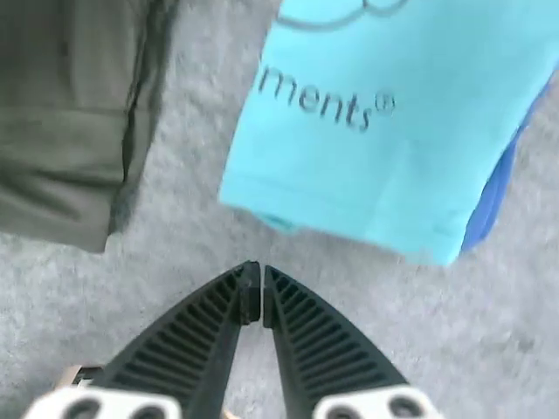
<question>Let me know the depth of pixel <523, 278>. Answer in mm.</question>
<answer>290 millimeters</answer>
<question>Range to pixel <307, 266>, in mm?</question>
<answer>269 millimeters</answer>
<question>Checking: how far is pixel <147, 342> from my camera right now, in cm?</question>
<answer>9.2 centimeters</answer>
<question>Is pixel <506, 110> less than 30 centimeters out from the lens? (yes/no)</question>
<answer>yes</answer>
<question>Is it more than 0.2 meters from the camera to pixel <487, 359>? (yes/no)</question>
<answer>yes</answer>
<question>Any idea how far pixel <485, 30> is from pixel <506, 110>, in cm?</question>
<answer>4.3 centimeters</answer>
